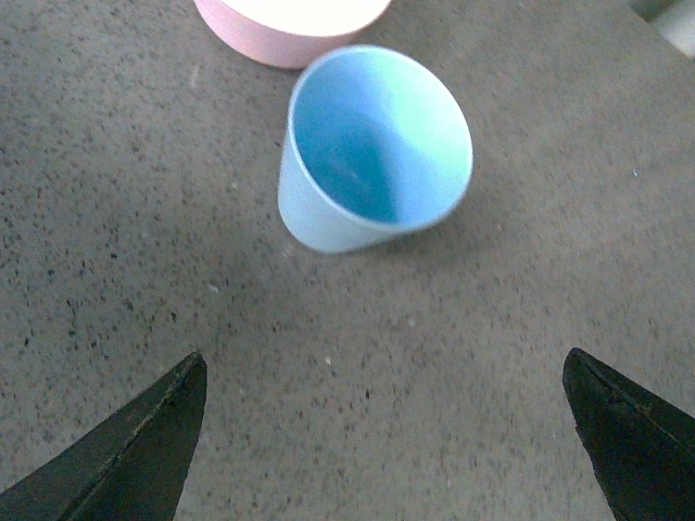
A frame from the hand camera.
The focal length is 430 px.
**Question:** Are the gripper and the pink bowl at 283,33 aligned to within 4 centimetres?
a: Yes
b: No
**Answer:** b

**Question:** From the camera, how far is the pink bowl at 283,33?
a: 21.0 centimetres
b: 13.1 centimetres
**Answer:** a

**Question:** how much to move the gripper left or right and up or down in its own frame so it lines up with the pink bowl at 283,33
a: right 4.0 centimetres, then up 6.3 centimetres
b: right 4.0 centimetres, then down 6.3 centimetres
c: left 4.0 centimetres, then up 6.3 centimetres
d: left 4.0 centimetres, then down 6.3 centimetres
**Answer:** c

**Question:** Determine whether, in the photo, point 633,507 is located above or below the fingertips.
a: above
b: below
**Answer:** b

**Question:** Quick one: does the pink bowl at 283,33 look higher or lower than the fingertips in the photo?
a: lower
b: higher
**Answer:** b

